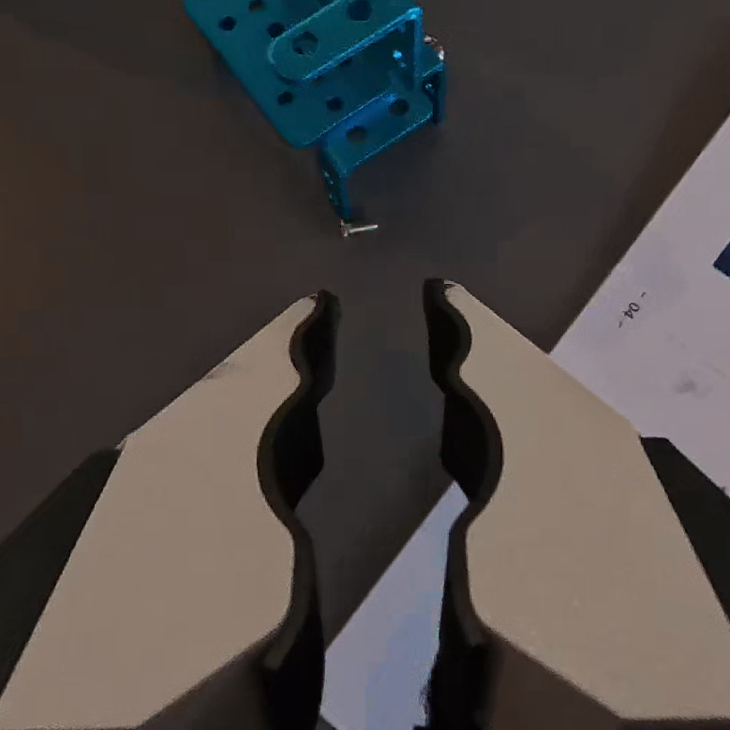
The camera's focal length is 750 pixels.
camera depth of the spot at pixel (230, 34) - 0.153 m
camera depth of the spot at pixel (192, 569) - 0.079 m
distance camera to the spot at pixel (572, 573) - 0.077 m
range to the spot at pixel (619, 674) - 0.067 m
larger camera distance the spot at pixel (632, 271) or the spot at pixel (156, 521) - the spot at pixel (632, 271)
line length the spot at pixel (632, 271) to the spot at pixel (230, 34) - 0.098 m
